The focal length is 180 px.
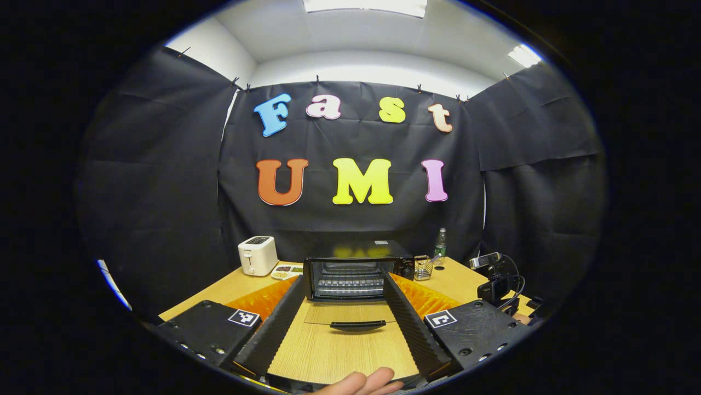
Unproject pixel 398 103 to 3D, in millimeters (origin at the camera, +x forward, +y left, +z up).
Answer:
(1014, -352, 780)

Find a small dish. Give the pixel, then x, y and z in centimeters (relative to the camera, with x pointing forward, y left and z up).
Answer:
[288, 269], at (70.4, 27.1, -34.9)

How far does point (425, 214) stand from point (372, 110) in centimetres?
82.7

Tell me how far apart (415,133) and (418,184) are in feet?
1.28

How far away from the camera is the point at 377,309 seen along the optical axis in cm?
44.1

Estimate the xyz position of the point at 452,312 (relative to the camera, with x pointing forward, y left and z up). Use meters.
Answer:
(0.061, -0.055, -0.067)

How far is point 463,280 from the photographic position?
0.55 meters

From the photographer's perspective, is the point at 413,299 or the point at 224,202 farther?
the point at 224,202

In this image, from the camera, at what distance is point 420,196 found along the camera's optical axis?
3.206 ft

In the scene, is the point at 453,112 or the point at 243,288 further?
the point at 453,112

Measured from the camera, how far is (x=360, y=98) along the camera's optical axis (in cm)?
101.3

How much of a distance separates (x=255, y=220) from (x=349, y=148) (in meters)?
0.73

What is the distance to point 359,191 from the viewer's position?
0.98m

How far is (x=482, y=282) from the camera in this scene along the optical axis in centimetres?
48.2

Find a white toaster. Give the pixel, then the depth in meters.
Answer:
[257,255], 0.606 meters

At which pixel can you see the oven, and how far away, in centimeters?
(353, 273), 64.0 centimeters

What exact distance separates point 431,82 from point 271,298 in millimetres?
1756

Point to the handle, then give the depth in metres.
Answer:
[350, 325], 0.331 metres

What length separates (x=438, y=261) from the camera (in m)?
0.73

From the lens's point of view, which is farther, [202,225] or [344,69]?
[344,69]

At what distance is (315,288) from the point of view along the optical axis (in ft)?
1.59
